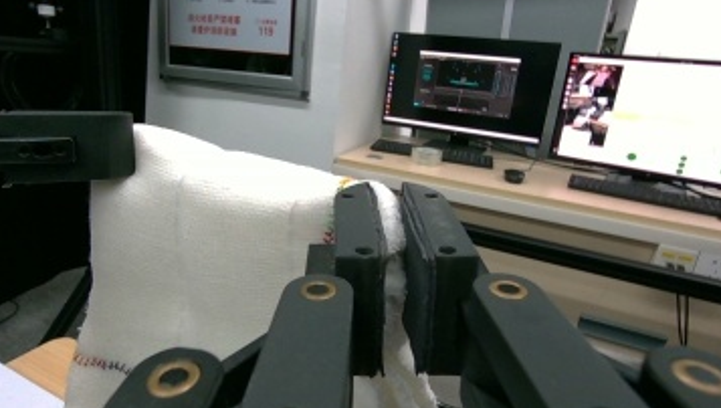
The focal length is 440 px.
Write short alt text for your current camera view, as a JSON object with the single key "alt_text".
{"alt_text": "A black robot gripper holding a white cloth in front of a desk with computer monitors"}
Estimate how far the point at (562, 3) lies from the wall poster at (231, 5) in the physical scene. [feet] No need to be exact.
4
Work out how far the wall poster at (231, 5) is from the camera's viewpoint. [feet] No need to be exact.
5
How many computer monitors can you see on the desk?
Two monitors
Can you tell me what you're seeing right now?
My black gripper is pinching a white cloth, which another black gripper part seems to hold at the left, with a desk and computer screens in the background.
